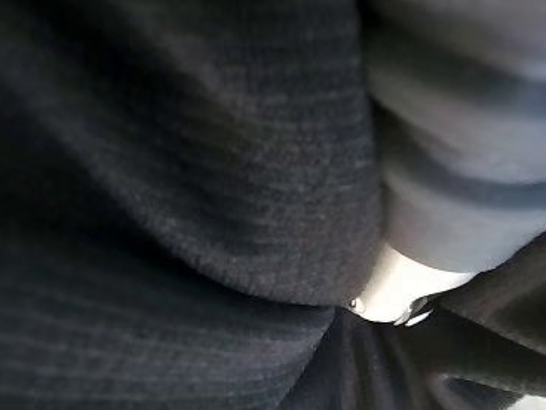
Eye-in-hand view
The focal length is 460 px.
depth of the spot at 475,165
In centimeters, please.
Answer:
Estimated at 6.8 cm.
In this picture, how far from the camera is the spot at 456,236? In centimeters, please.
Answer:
It's 7.9 cm away.
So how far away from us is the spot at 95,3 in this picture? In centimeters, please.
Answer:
Roughly 5.7 cm.
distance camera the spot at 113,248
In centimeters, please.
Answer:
Approximately 6.0 cm.
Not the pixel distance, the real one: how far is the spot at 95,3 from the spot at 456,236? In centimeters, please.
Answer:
About 6.4 cm, straight-line.
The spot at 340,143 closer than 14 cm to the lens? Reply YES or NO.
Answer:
YES
